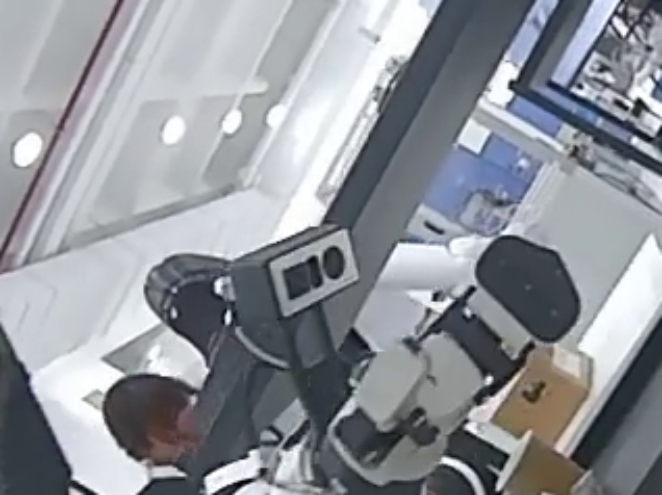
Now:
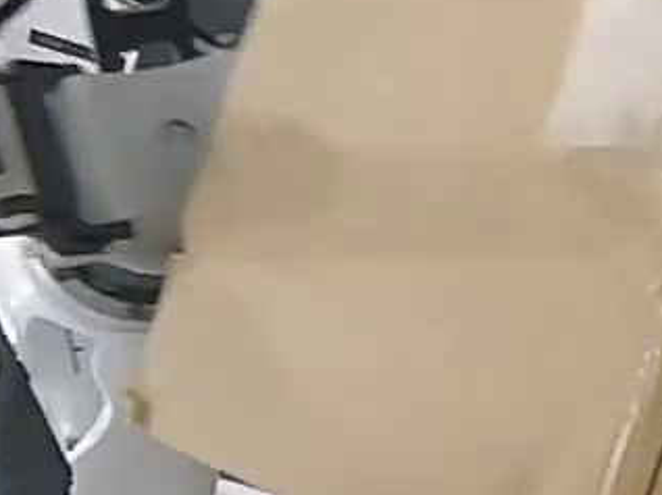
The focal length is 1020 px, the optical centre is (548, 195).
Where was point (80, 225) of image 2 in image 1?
out of view
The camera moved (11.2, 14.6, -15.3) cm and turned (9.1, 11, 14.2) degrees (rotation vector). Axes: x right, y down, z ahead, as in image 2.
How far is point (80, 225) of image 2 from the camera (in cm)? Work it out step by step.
In image 1: out of view, so can't triangulate
Estimated depth: about 25.8 cm
